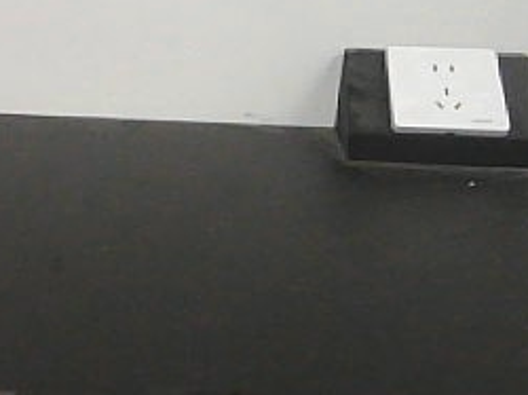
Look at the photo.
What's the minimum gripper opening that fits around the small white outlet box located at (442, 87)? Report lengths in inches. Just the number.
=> 3.4
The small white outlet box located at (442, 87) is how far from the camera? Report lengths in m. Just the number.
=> 0.793
